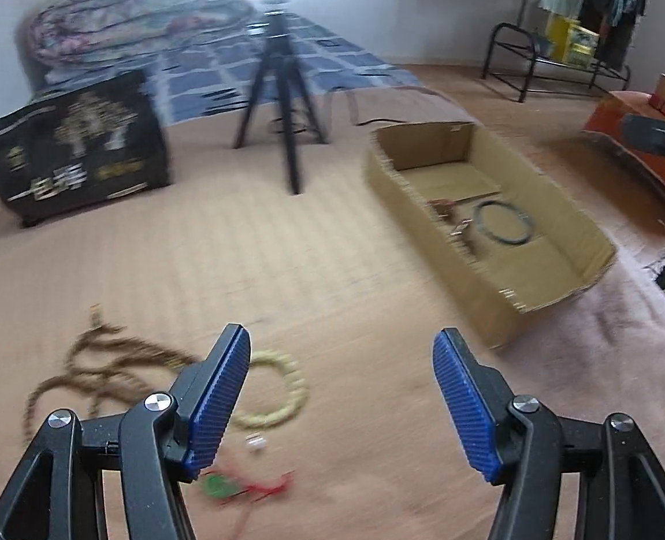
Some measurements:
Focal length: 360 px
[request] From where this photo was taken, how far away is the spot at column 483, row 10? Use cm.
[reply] Maybe 157.7 cm.
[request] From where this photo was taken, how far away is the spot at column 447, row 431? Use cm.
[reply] It's about 23.0 cm away.
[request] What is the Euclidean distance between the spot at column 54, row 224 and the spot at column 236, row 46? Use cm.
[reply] 77.9 cm
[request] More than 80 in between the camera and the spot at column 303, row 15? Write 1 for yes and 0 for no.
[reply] 0
